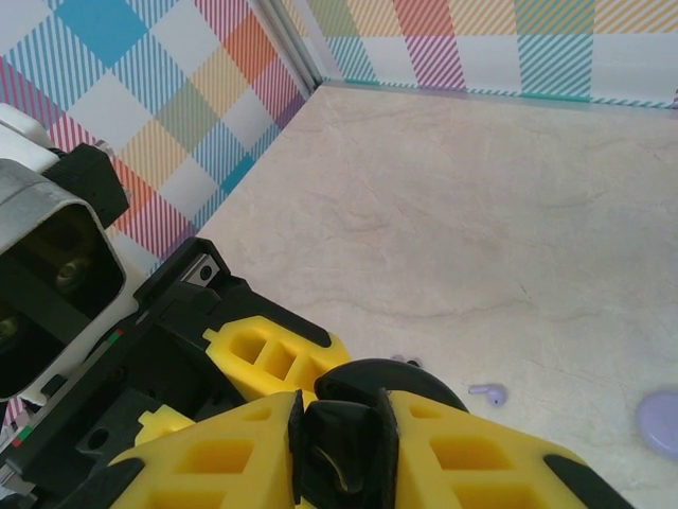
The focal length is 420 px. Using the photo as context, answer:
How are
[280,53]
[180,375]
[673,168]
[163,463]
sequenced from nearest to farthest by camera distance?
[163,463], [180,375], [673,168], [280,53]

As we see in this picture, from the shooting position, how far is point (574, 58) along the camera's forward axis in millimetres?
504

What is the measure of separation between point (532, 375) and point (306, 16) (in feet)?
2.207

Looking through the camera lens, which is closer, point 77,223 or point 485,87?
point 77,223

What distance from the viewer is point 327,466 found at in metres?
0.105

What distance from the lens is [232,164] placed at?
802 millimetres

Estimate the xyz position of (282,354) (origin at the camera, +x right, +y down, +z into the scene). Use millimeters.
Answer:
(-16, 30, 126)

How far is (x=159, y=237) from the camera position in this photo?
0.737m

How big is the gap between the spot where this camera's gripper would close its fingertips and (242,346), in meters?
0.046

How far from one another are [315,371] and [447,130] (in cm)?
54.7

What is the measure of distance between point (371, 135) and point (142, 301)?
1.885 ft

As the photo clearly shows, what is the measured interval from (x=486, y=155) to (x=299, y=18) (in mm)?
441

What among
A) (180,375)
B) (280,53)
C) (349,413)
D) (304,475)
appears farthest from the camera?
(280,53)

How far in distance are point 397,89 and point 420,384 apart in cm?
69.9

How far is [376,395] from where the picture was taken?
0.102 meters

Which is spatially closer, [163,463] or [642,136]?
[163,463]

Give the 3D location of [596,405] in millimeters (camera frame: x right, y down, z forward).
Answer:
(221, 126, 347)

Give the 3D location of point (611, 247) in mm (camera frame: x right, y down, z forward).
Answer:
(277, -8, 411)

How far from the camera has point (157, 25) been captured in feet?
2.053

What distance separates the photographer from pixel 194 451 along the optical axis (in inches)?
2.65

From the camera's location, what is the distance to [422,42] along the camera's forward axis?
623 mm

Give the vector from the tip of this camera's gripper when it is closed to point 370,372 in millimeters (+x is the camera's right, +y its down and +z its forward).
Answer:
(8, -5, 14)

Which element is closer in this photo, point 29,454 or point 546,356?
point 29,454

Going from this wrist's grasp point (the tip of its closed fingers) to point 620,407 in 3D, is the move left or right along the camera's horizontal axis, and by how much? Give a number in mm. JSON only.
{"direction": "right", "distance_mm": 234}

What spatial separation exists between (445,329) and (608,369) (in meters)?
0.147

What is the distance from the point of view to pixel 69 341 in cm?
10.6

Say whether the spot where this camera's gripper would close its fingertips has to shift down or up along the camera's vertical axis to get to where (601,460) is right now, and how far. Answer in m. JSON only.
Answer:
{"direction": "down", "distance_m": 0.127}
